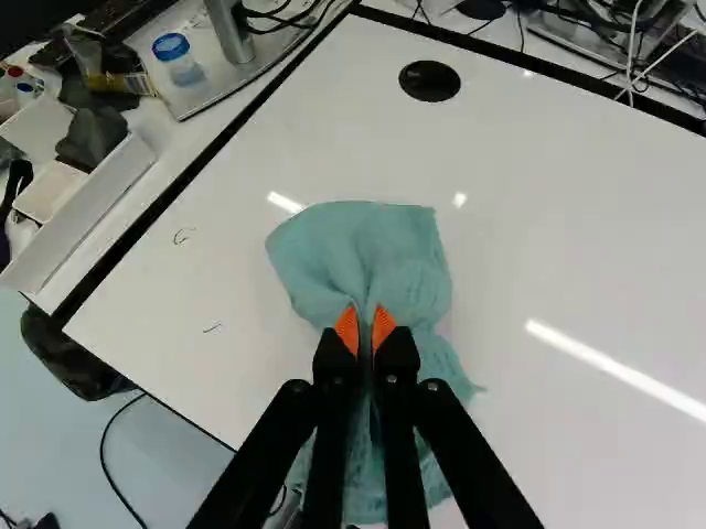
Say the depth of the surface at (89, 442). 88.6 centimetres
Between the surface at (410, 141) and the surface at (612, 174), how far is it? 25.1 centimetres
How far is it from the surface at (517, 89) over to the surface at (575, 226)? 22.6 centimetres
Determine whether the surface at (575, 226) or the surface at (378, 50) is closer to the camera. The surface at (575, 226)
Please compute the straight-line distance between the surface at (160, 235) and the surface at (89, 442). 113.9 centimetres
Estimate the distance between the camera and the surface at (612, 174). 31.6 centimetres
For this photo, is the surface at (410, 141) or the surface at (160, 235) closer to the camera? The surface at (160, 235)
